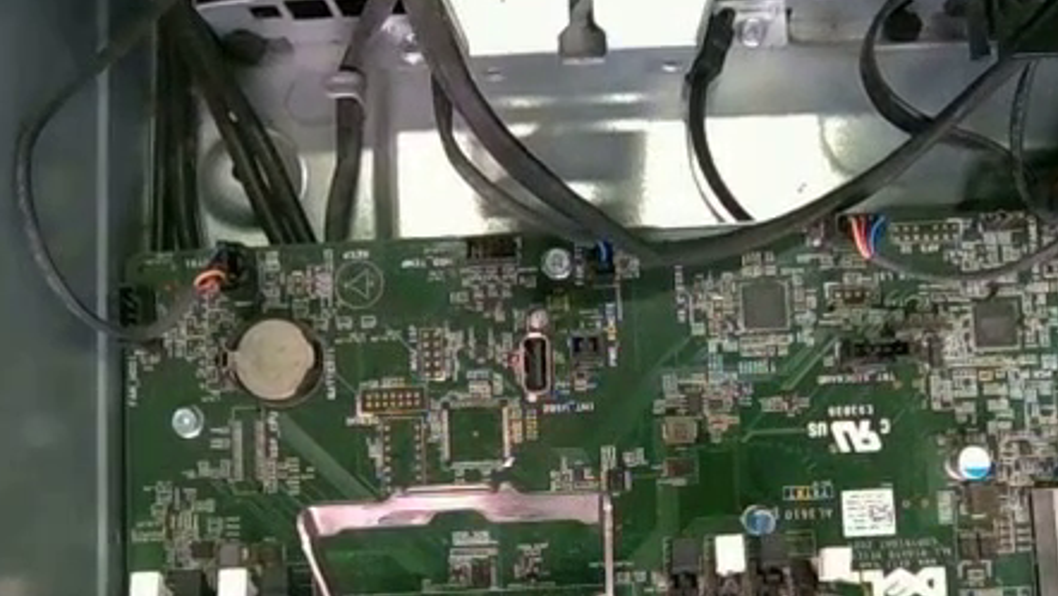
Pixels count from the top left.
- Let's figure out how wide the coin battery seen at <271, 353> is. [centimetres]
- 2.3 cm
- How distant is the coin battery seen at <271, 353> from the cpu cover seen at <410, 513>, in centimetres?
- 5.2 cm
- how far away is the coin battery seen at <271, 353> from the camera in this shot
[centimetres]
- 23.4 cm
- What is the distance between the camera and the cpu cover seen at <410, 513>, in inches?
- 9.2 in
